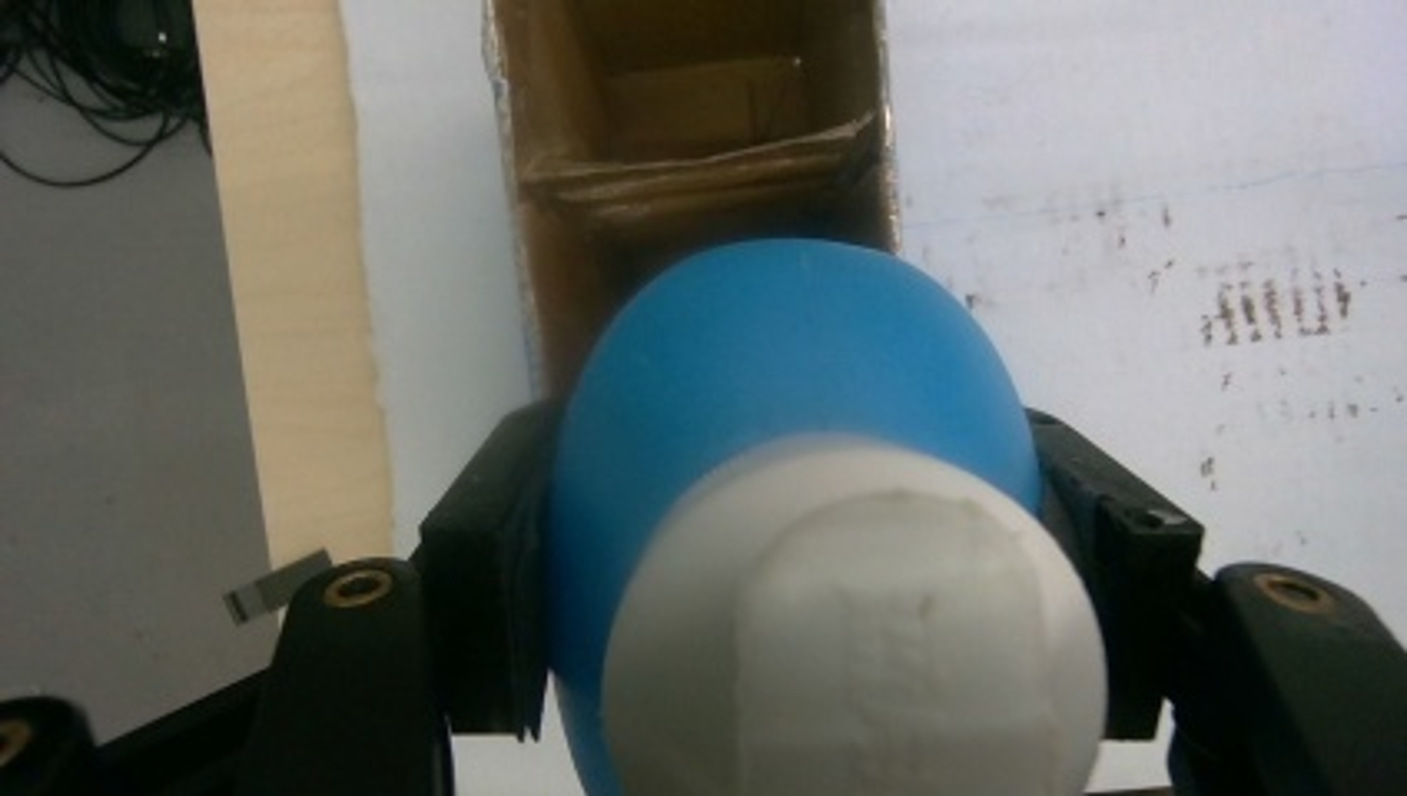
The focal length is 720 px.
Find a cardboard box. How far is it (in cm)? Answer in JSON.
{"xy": [695, 117], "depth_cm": 35.2}
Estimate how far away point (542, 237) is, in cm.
21.1
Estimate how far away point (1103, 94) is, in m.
0.349
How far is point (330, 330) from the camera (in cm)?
37.9
